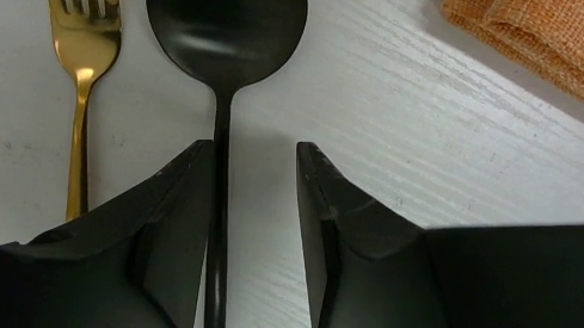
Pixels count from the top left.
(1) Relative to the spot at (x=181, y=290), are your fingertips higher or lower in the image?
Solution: higher
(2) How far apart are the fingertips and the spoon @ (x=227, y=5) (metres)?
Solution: 0.046
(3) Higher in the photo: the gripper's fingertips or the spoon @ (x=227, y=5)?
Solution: the spoon @ (x=227, y=5)
